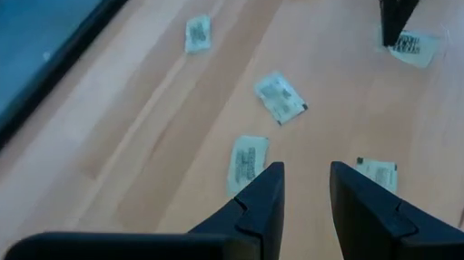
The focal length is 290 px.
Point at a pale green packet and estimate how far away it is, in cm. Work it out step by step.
Location: (284, 103)
Endpoints: (267, 107), (292, 88)
Span in the image = sqrt((292 - 267)**2 + (107 - 88)**2) = 31 px
Actual span ~ 3.5 cm
Distance from the camera = focal length * actual span / span in the image = 290 * 3.5 / 31 = 32.7 cm
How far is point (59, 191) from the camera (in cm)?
30.9
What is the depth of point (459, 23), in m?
0.320
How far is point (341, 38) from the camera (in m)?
0.340
